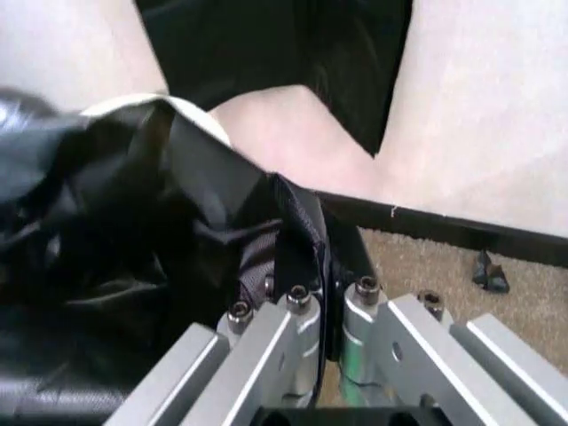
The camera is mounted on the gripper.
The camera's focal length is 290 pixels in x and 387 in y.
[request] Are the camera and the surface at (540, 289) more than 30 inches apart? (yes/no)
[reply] no
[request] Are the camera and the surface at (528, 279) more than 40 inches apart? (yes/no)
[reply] no
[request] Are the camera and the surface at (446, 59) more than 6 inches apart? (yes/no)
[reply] yes
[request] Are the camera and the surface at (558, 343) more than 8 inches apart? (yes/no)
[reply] yes
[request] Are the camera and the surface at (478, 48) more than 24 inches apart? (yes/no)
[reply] no
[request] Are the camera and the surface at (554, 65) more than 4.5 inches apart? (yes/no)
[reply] yes
